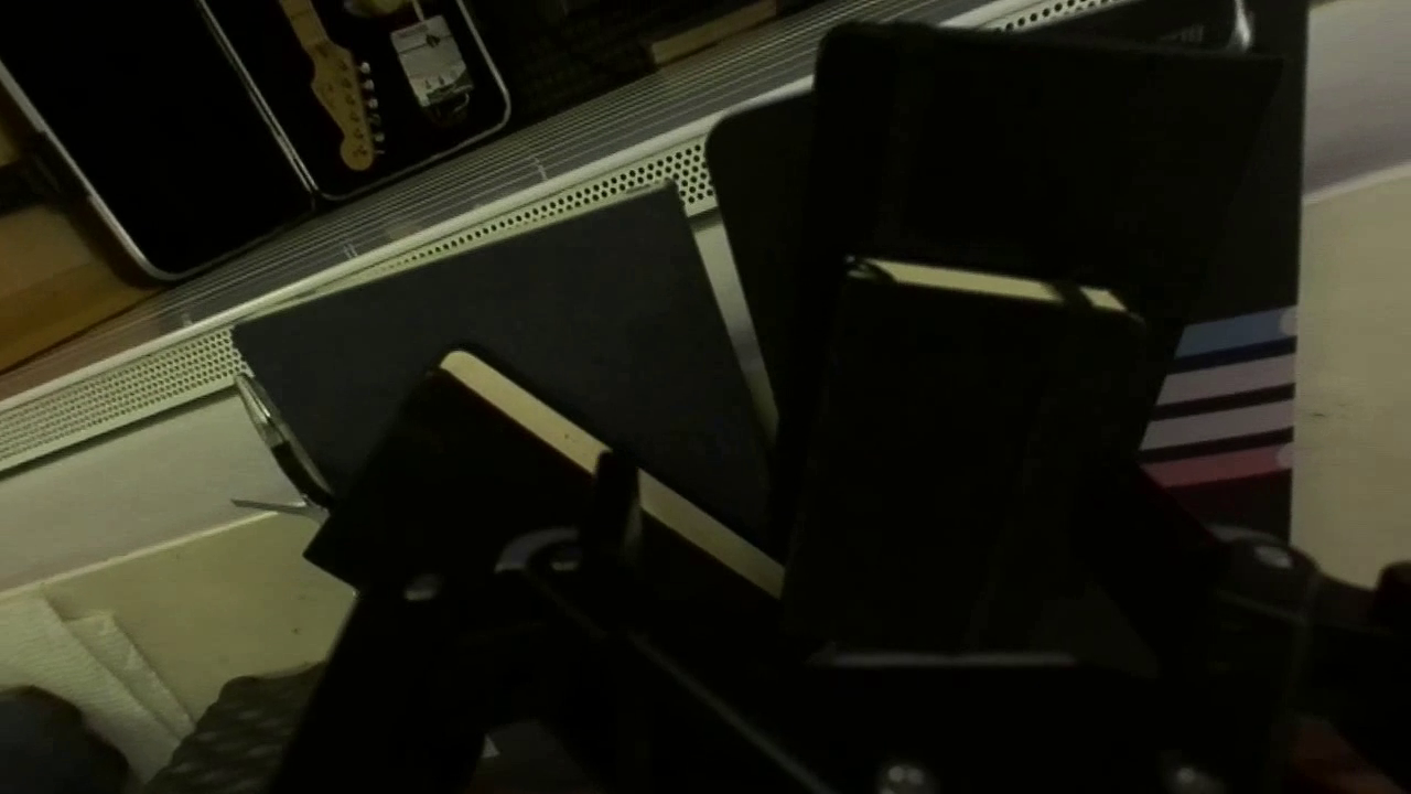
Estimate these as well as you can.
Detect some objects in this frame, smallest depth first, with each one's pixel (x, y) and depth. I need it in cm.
- black notebook: [959, 415]; 18.8 cm
- black notebook: [610, 314]; 22.4 cm
- white paper towel: [100, 634]; 33.0 cm
- white paper towel: [36, 648]; 33.8 cm
- electric guitar: [343, 86]; 118.0 cm

